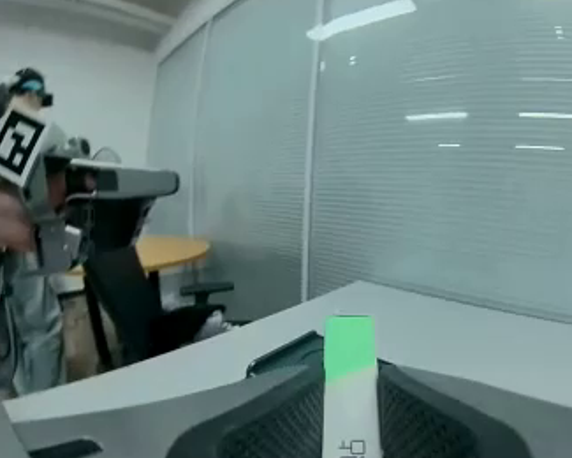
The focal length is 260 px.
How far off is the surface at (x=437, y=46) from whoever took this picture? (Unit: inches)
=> It's about 28.7in away.
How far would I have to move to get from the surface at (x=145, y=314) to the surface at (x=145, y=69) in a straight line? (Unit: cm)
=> Somewhere around 301.3cm.
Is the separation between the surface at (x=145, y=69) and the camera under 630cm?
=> yes
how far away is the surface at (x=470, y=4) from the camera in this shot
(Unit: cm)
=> I'd say 61.8cm.
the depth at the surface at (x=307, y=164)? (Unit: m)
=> Roughly 1.190m.
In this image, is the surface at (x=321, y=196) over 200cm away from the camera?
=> no
